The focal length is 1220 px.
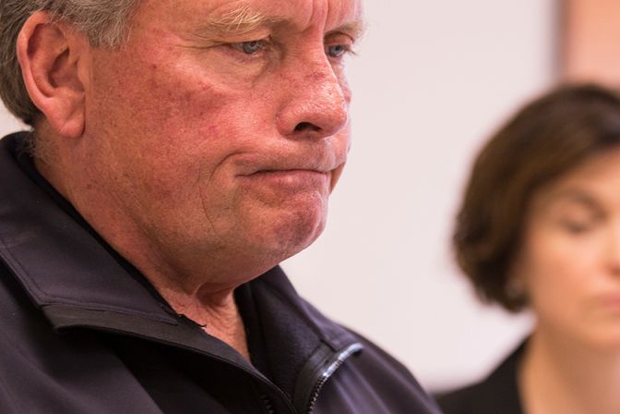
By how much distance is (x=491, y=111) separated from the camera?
3028mm

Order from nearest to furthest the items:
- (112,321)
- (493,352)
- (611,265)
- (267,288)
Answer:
(112,321) < (267,288) < (611,265) < (493,352)

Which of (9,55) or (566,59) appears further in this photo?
(566,59)

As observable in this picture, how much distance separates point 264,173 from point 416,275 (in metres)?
1.78

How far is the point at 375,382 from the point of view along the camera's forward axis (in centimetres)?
141

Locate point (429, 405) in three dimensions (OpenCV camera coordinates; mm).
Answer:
(141, 233, 1429)

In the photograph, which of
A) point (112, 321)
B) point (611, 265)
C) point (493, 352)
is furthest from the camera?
point (493, 352)

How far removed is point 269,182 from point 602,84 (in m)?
1.27

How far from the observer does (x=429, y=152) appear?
290cm

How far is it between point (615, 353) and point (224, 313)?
3.61 feet

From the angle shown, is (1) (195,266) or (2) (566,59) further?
(2) (566,59)

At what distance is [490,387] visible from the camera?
2.18m

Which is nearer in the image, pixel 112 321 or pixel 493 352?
pixel 112 321

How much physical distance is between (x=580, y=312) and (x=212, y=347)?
1150 mm

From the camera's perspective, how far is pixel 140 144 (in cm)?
115

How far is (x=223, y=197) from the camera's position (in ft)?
3.74

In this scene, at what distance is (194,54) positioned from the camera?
1134 millimetres

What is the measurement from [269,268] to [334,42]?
237 mm

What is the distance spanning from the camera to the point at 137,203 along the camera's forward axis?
117cm

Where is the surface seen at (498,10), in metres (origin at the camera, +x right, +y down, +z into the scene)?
(0.47, -0.49, 3.04)

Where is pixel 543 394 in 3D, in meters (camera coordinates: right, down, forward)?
(0.43, 0.34, 2.23)

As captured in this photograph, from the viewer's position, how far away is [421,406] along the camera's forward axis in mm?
1418

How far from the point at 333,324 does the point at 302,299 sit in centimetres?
5
